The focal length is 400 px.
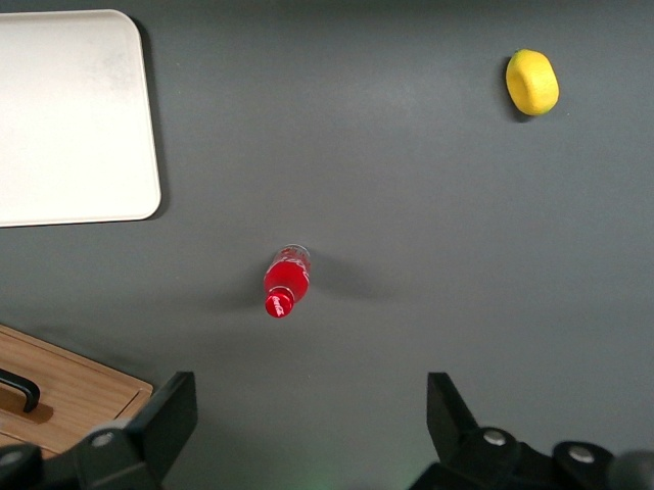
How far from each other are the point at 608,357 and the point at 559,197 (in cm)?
27.4

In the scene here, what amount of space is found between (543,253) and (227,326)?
1.582 ft

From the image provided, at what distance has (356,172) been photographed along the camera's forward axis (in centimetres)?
55.1

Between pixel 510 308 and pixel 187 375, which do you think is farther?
pixel 510 308

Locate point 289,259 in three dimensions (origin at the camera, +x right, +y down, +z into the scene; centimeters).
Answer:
(-5.1, 1.7, 48.0)

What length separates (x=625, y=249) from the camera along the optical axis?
583mm

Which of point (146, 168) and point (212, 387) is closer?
point (146, 168)

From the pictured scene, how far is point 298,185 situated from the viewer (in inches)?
21.76

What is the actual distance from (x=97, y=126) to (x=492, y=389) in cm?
70.0

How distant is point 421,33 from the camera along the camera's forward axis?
0.520m

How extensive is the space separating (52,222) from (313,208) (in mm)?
372

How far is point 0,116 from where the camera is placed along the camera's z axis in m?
0.529

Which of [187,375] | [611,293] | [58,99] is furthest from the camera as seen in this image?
[611,293]

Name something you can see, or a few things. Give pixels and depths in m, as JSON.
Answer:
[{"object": "cream tray", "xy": [72, 116], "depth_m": 0.531}, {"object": "red bottle", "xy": [284, 281], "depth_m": 0.419}, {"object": "yellow lemon", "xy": [531, 83], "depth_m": 0.487}]

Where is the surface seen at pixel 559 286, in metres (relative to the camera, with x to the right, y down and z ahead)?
(0.344, 0.062, 0.591)

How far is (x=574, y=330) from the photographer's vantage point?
0.605m

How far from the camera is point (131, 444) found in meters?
0.104

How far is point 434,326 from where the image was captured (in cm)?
59.7
